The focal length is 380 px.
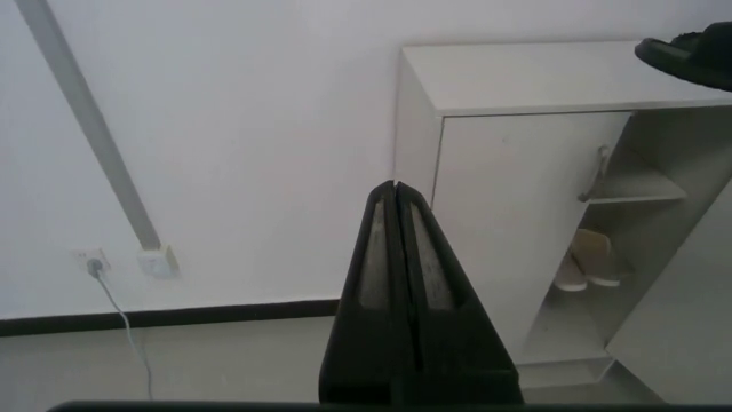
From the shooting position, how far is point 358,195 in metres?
0.836

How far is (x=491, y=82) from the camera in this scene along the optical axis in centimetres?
48.9

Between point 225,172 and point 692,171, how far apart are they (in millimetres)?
869

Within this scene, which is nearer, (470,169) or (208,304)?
(470,169)

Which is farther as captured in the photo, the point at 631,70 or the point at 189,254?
the point at 189,254

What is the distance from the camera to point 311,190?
2.700ft

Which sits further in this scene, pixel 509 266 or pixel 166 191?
pixel 166 191

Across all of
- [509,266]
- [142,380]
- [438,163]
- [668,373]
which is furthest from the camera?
[142,380]

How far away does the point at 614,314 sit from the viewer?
2.783 feet

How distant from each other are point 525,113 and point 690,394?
71.9 centimetres

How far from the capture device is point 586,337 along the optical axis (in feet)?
2.957

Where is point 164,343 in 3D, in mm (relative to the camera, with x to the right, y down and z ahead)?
(-548, 367, 1026)

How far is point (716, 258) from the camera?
24.57 inches

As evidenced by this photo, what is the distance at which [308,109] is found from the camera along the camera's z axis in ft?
2.320

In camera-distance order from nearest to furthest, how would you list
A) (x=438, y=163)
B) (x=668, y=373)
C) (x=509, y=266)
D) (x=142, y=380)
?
(x=438, y=163) → (x=509, y=266) → (x=668, y=373) → (x=142, y=380)

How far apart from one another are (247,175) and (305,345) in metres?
0.511

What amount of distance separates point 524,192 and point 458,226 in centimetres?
9.9

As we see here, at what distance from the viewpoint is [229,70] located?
0.652m

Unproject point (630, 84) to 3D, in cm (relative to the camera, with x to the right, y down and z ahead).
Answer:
(35.4, -16.7, 49.2)

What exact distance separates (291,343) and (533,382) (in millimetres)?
639

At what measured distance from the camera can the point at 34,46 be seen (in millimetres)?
605

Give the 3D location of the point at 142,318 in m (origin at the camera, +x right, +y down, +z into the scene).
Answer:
(-0.613, 0.301, 1.035)

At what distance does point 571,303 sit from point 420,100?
76.0 centimetres
